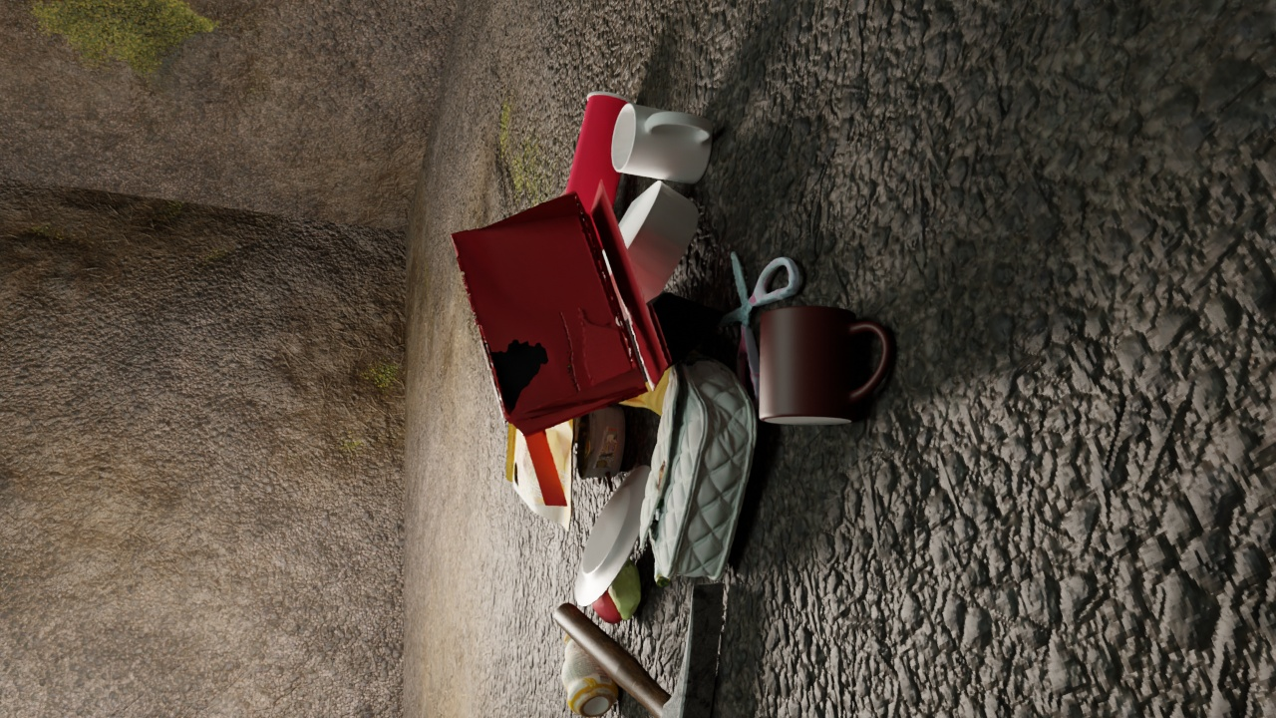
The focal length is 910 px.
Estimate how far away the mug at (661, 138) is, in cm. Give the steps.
Endpoints: (612, 135), (710, 152)
True size: about 10.9 cm
Size in pixels = sqrt((710 - 612)^2 + (152 - 135)^2) = 99 px
Depth = focal length * true size / size in pixels = 910 * 10.9 / 99 = 100.2 cm
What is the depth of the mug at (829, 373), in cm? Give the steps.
Endpoints: (758, 360), (893, 360)
True size: about 10.3 cm
Size in pixels = 893 - 758 = 135 px
Depth = focal length * true size / size in pixels = 910 * 10.3 / 135 = 69.4 cm
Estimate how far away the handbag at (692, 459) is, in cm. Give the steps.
Endpoints: (714, 360), (666, 581)
True size: about 21.8 cm
Size in pixels = sqrt((714 - 666)^2 + (581 - 360)^2) = 226 px
Depth = focal length * true size / size in pixels = 910 * 21.8 / 226 = 87.8 cm
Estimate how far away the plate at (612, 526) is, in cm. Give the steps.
Endpoints: (646, 465), (581, 606)
True size: about 18.2 cm
Size in pixels = sqrt((646 - 581)^2 + (606 - 465)^2) = 155 px
Depth = focal length * true size / size in pixels = 910 * 18.2 / 155 = 106.9 cm
